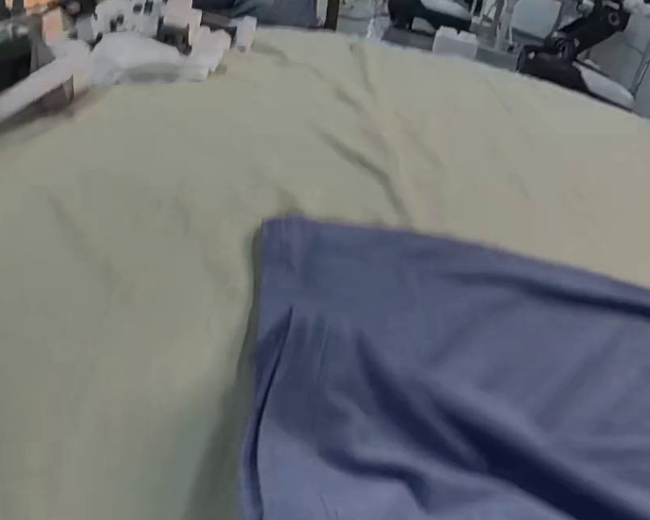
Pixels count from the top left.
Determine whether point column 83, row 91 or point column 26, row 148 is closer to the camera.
Point column 26, row 148
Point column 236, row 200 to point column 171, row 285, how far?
Around 4.1 in
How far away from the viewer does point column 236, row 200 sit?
Around 13.6 in
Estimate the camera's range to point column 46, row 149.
Around 16.2 in
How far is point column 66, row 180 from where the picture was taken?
Around 14.2 in
